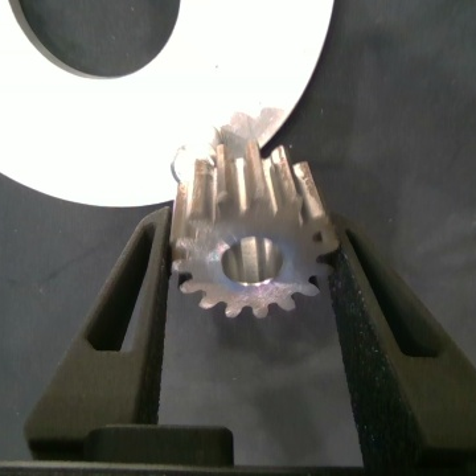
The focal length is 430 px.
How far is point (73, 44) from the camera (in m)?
0.135
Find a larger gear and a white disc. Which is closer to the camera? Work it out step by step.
Larger gear: pixel (253, 232), depth ≈ 10.0 cm
White disc: pixel (82, 134), depth ≈ 14.5 cm
Depths: 10.0 < 14.5
Answer: larger gear
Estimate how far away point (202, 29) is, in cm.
12.9
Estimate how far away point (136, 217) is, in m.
0.165
